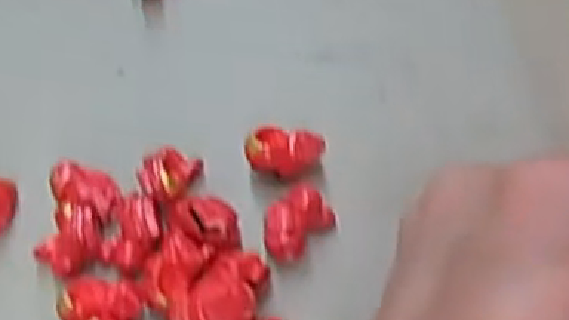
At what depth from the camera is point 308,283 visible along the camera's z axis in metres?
0.25

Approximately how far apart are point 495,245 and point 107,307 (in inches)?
4.13

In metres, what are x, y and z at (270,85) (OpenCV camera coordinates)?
(-0.004, -0.023, 0.285)

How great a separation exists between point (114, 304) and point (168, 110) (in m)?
0.07

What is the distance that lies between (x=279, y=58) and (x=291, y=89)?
0.53 inches

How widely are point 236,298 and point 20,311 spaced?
0.208ft

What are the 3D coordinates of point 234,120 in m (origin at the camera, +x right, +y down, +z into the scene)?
(-0.015, -0.012, 0.276)

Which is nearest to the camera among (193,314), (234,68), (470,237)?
(470,237)

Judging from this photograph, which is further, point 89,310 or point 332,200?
point 332,200

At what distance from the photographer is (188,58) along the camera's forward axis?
0.29 meters

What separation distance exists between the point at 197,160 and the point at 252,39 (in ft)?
0.17

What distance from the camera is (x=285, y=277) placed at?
0.831ft

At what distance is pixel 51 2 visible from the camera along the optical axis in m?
0.31

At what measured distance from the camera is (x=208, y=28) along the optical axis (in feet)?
0.98

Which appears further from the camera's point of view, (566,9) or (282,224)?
(566,9)

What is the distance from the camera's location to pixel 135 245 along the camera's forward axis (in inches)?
9.61

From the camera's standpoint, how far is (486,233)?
178 millimetres

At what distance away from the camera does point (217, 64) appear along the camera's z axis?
28.9 cm

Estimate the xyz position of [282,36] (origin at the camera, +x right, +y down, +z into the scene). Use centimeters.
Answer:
(-0.1, -4.0, 29.6)

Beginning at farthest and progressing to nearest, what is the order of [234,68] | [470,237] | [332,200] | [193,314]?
1. [234,68]
2. [332,200]
3. [193,314]
4. [470,237]

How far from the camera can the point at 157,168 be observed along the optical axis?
251 mm

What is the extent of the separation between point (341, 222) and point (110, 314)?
0.222 feet

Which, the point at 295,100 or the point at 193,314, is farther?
the point at 295,100
